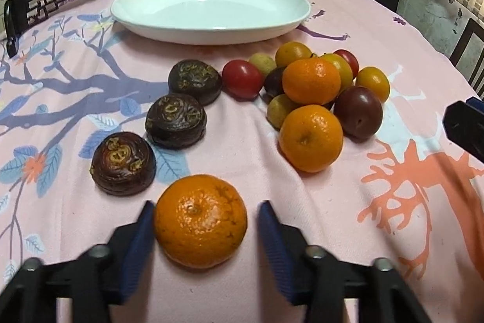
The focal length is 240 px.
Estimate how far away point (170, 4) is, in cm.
31.0
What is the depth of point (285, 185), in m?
0.138
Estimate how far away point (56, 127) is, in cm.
17.4
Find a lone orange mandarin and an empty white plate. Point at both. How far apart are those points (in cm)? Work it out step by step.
Lone orange mandarin: at (201, 226), depth: about 9.6 cm
Empty white plate: at (211, 9), depth: about 29.6 cm
Offset in the image plane: about 22.0 cm
Depth offset = 29.6 - 9.6 = 20.0 cm
Straight-line distance = sqrt(offset in the image plane^2 + depth offset^2) = sqrt(22.0^2 + 20.0^2) = 29.7 cm
